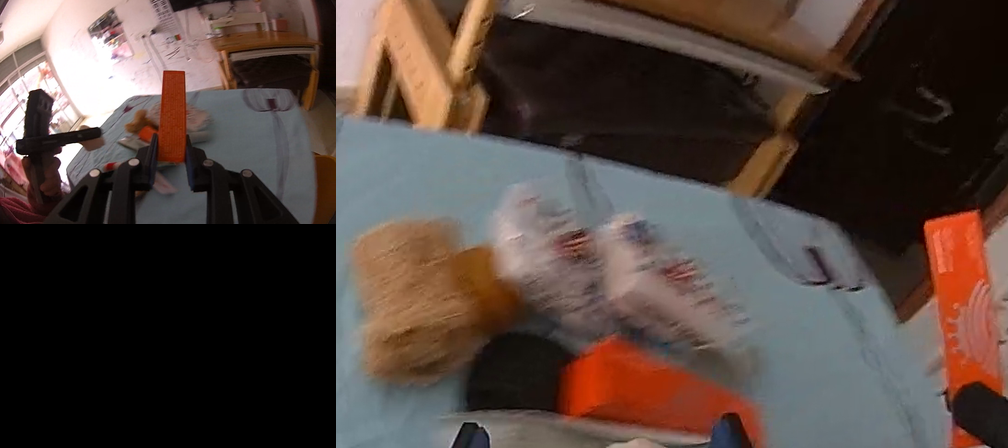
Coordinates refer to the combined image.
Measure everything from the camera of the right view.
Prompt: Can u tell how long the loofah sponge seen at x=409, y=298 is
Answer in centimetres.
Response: 6.5 centimetres.

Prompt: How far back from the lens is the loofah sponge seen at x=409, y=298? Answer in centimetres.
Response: 20.3 centimetres.

